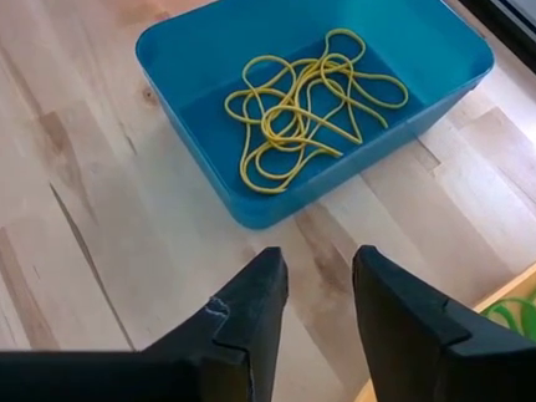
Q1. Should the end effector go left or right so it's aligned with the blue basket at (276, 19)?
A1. left

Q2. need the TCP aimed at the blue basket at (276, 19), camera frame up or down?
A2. up

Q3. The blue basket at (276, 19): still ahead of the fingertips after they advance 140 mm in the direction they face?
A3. yes

